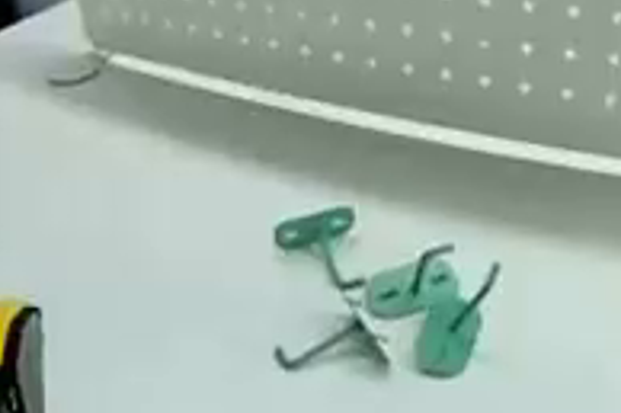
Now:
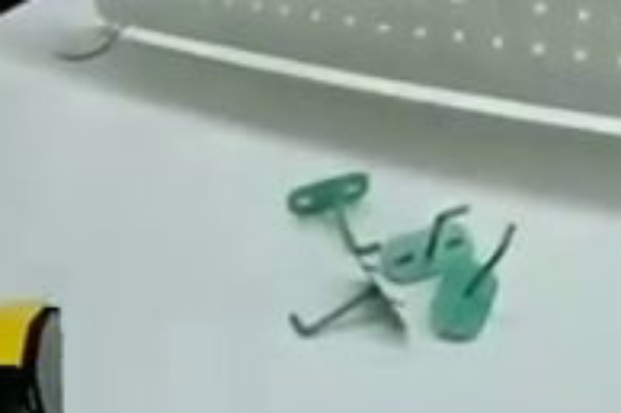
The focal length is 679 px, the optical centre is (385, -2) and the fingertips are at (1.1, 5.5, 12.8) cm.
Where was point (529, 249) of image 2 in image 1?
[513, 287]
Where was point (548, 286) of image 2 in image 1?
[535, 323]
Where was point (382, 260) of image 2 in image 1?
[366, 295]
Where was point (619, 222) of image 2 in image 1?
[605, 261]
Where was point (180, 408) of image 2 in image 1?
out of view
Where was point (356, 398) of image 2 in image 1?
out of view
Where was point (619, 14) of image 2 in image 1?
[606, 53]
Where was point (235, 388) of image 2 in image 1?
out of view
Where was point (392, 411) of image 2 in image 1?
out of view
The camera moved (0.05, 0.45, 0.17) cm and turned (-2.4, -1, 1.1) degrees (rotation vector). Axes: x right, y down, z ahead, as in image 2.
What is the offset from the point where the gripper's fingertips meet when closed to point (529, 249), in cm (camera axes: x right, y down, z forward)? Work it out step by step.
In image 1: (513, 287)
Lens distortion: too large to triangulate
Depth by eye ~ 30.7 cm
Right of the camera ~ 7.0 cm
Down from the camera ~ 12.1 cm
From the fingertips = (right, down, depth) - fingertips = (7.0, 12.1, 30.7) - (1.1, 5.5, 12.8) = (5.9, 6.6, 17.9) cm
Would the fingertips close on that exact spot? no
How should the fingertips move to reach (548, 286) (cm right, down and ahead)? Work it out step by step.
In image 1: (535, 323)
Lens distortion: too large to triangulate
Depth by eye ~ 28.3 cm
Right of the camera ~ 7.4 cm
Down from the camera ~ 13.1 cm
From the fingertips = (right, down, depth) - fingertips = (7.4, 13.1, 28.3) - (1.1, 5.5, 12.8) = (6.3, 7.6, 15.5) cm
Would the fingertips close on that exact spot? no
